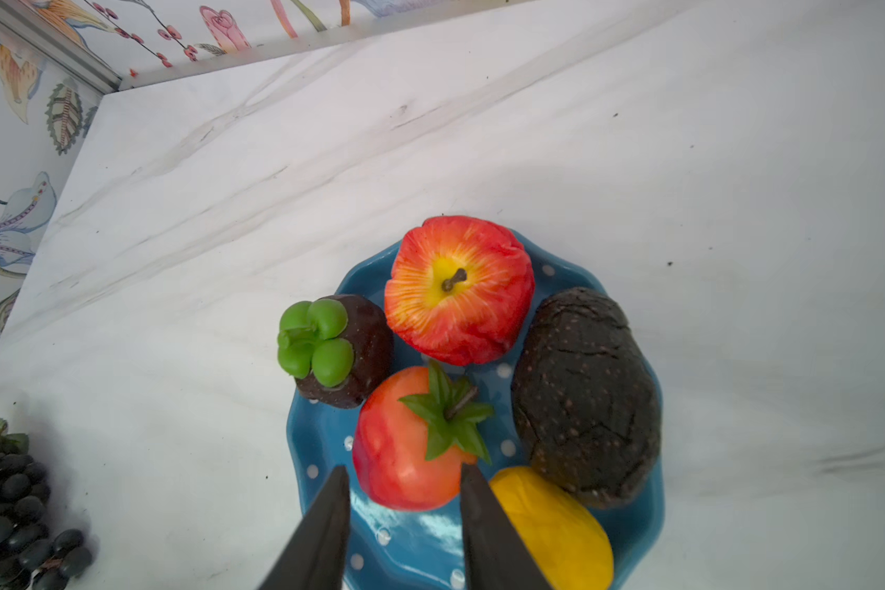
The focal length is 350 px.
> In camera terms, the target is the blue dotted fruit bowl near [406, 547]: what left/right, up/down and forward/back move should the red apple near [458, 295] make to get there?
left: 21 millimetres / down: 126 millimetres / forward: 45 millimetres
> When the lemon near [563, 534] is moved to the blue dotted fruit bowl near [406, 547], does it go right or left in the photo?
left
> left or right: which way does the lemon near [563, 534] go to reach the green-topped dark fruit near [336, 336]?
left
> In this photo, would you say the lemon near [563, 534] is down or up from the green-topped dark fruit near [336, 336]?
down
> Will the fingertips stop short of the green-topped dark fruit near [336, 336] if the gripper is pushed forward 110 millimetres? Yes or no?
no
